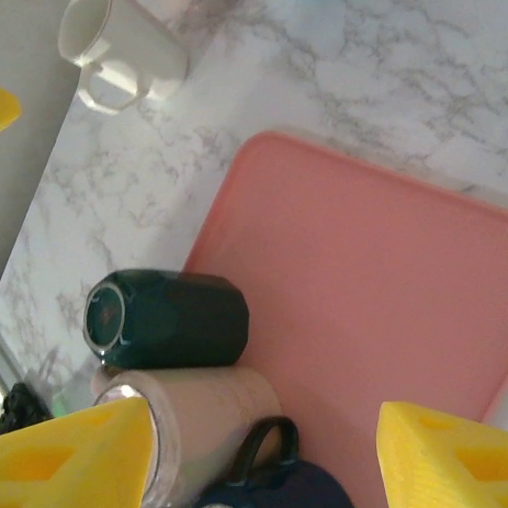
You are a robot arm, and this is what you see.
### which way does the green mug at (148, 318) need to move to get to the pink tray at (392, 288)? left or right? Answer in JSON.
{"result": "right"}

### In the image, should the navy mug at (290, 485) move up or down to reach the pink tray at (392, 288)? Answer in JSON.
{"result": "up"}

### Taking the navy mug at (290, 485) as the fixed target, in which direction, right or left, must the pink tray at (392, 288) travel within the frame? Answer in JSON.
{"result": "left"}

